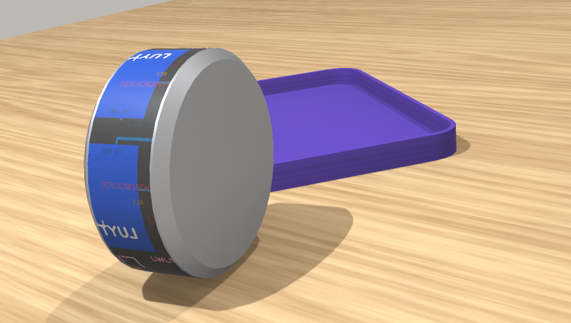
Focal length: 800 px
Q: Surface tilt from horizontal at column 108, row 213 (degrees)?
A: 84
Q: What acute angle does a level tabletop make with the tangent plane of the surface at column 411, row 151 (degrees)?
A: 90
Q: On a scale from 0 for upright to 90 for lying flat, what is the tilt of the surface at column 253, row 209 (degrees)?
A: 0
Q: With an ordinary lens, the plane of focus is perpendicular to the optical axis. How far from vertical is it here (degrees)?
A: 19
